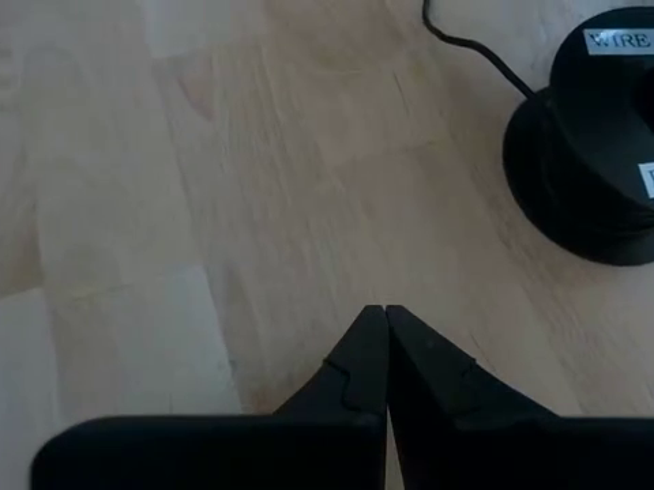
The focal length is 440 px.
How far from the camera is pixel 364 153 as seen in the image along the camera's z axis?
0.14 metres

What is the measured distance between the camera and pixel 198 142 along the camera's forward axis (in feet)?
0.47

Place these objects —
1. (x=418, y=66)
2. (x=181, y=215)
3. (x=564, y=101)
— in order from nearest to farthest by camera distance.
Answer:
(x=564, y=101) < (x=181, y=215) < (x=418, y=66)

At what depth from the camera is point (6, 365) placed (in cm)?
11.8

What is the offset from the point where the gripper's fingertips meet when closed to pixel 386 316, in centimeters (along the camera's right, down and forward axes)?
(-0.2, -0.3, -1.2)

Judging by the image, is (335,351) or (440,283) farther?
(440,283)

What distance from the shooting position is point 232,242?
131 millimetres

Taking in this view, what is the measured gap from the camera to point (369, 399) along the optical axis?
0.200ft

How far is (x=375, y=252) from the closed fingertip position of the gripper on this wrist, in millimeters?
28

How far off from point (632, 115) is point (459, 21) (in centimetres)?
7.6

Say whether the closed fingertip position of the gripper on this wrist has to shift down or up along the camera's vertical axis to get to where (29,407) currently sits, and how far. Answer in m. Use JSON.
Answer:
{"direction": "down", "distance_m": 0.023}

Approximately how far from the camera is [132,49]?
6.01 inches

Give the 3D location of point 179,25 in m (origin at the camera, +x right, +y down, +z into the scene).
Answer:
(-0.052, -0.077, 0.157)

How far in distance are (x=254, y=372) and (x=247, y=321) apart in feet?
0.04

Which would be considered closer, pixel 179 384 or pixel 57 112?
pixel 179 384

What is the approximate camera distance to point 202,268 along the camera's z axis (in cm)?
12.8

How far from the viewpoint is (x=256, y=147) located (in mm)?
142

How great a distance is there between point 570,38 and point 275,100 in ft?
0.29

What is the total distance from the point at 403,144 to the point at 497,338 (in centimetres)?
6.7

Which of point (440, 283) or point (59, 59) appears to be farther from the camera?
point (59, 59)

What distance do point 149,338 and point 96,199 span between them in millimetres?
46

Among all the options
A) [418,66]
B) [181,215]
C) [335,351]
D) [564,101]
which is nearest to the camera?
[335,351]

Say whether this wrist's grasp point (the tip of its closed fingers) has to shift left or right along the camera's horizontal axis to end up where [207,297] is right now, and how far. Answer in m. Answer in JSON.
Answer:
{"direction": "left", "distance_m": 0.048}

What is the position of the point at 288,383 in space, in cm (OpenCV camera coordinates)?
(-1.0, 3.7, 11.9)

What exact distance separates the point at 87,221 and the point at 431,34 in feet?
0.43

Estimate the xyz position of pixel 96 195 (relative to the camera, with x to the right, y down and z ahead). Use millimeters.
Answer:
(-69, -15, 135)

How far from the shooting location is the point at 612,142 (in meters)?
0.11
